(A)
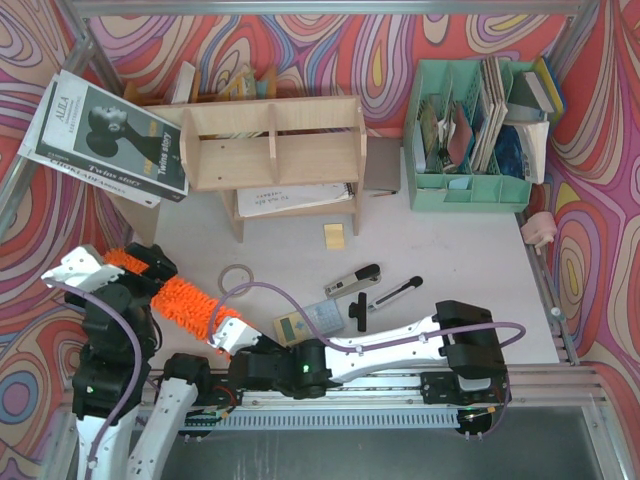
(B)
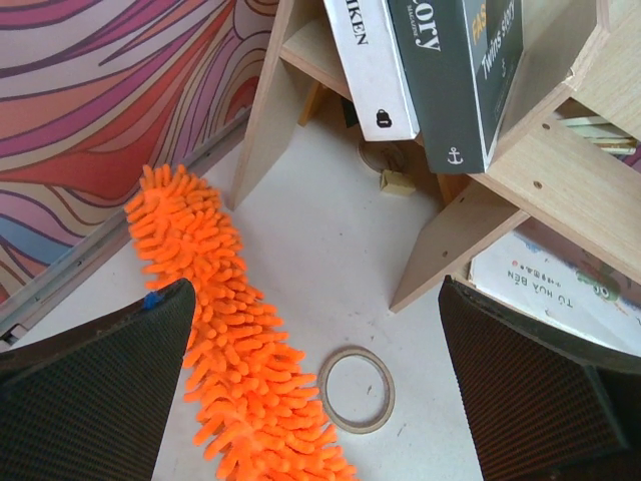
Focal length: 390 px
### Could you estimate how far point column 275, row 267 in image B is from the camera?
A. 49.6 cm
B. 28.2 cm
A

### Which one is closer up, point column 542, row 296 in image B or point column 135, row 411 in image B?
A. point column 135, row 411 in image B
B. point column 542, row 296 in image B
A

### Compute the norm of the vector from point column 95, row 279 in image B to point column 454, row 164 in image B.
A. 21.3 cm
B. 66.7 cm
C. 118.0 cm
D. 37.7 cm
D

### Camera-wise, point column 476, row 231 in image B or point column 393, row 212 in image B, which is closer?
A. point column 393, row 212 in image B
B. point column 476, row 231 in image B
B

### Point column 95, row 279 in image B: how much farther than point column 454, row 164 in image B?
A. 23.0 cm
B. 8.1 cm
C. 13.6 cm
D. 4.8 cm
C

